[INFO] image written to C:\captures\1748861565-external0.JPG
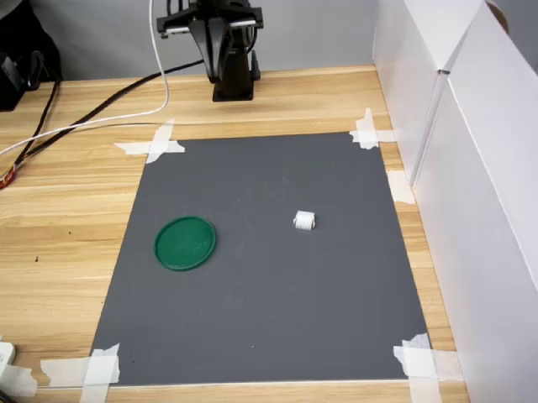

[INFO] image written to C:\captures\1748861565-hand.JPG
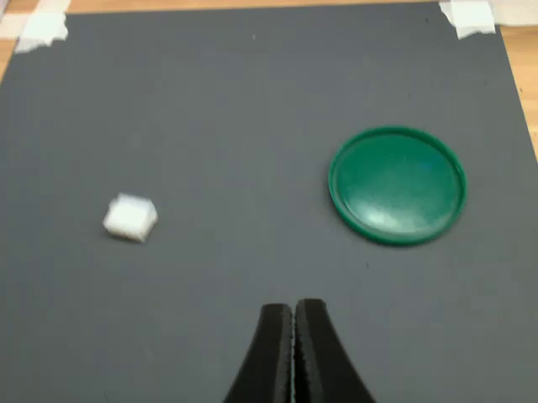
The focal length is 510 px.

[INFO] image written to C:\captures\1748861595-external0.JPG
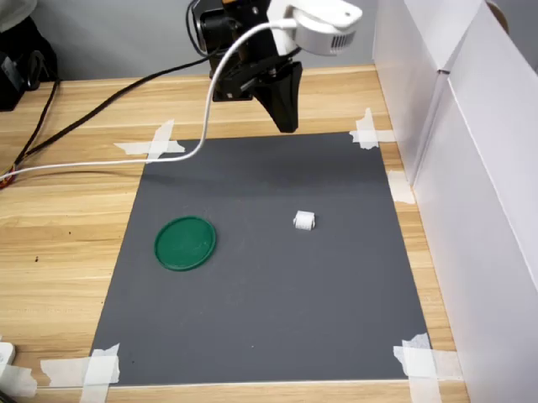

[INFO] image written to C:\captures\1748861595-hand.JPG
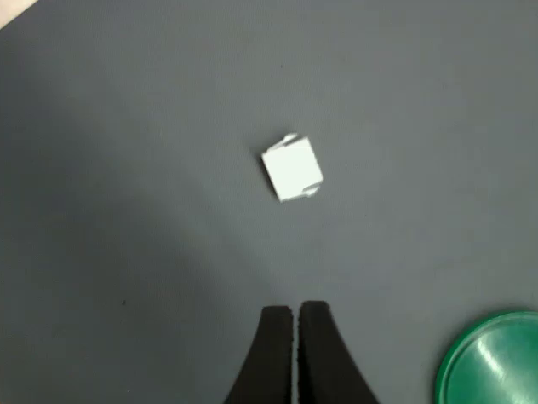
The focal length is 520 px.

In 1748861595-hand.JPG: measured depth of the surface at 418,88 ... 26cm.
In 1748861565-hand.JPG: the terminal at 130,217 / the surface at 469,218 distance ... 21cm.
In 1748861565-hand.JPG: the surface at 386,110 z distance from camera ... 36cm.
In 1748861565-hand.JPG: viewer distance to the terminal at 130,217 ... 32cm.
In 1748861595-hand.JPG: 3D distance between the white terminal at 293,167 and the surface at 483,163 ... 10cm.
